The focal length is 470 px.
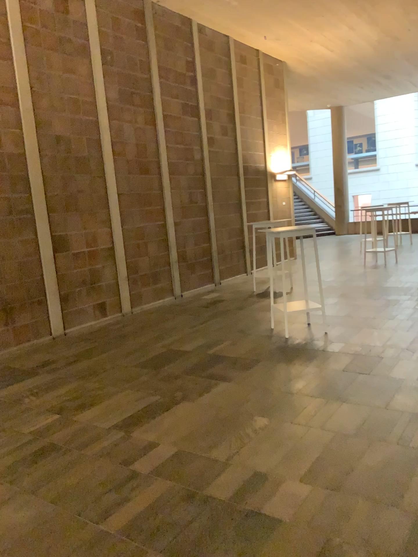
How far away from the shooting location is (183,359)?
4605 millimetres

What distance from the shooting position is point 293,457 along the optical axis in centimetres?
268

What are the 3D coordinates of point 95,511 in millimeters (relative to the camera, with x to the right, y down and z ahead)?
(-573, 1179, 2342)

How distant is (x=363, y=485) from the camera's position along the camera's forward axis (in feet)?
7.77

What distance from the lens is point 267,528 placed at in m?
2.11

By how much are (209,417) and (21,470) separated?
123 cm

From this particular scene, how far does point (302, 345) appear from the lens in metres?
4.69

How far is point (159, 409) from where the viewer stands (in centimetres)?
350

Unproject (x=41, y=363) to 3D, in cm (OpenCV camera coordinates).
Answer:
(-172, 88, 475)

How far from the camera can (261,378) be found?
12.9ft

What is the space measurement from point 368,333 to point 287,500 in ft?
9.53

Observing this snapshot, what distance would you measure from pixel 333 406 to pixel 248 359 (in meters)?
1.28

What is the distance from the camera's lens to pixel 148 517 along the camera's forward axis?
226 cm

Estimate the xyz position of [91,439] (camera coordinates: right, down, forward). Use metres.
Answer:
(-0.79, 1.08, 3.11)

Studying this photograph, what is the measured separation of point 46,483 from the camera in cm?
263

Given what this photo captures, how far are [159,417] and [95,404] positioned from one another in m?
0.63

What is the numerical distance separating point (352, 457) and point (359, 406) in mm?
675
